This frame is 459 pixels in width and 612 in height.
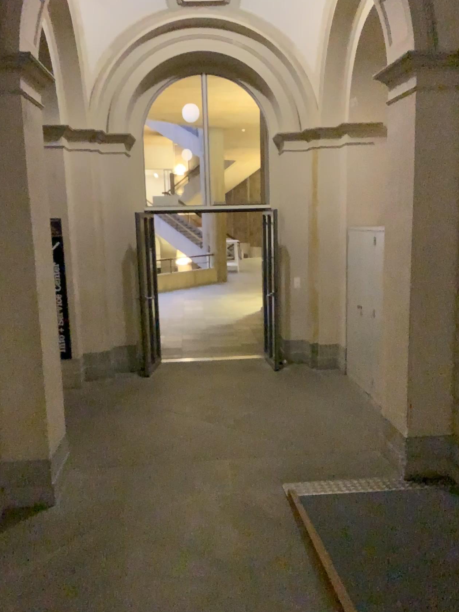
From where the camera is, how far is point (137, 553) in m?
3.60

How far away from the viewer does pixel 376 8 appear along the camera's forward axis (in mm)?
4440

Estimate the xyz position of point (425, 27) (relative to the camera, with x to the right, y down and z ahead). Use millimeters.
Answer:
(1361, -1936, 4039)

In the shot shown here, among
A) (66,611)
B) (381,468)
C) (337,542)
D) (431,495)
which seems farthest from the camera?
(381,468)

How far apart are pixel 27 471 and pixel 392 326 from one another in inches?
115

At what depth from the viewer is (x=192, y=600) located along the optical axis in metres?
3.15

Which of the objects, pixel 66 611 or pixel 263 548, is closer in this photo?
pixel 66 611

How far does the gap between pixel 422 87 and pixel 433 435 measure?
256 cm

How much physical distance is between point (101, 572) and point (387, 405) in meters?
2.58

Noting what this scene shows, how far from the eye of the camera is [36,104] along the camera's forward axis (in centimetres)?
407

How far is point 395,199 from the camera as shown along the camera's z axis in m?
4.34

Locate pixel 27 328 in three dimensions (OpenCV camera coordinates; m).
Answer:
(-1.41, 0.16, 4.12)

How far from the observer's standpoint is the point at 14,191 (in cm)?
397

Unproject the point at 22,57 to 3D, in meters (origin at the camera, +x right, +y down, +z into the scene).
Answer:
(-1.37, -1.65, 3.89)

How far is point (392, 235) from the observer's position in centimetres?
442

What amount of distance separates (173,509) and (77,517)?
66 cm

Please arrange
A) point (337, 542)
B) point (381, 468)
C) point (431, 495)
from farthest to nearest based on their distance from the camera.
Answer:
point (381, 468), point (431, 495), point (337, 542)

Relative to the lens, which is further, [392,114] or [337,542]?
[392,114]

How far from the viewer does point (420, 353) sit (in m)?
4.36

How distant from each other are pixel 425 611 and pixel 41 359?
286 cm

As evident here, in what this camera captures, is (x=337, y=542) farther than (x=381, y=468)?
No

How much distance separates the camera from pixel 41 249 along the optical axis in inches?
164

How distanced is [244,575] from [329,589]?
0.58 metres
